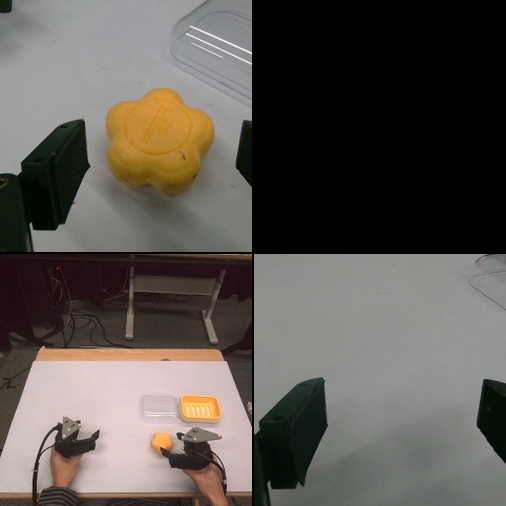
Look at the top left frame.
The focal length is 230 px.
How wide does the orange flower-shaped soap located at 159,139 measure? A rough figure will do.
approximately 6 centimetres
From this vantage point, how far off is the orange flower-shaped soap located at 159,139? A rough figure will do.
approximately 12 centimetres
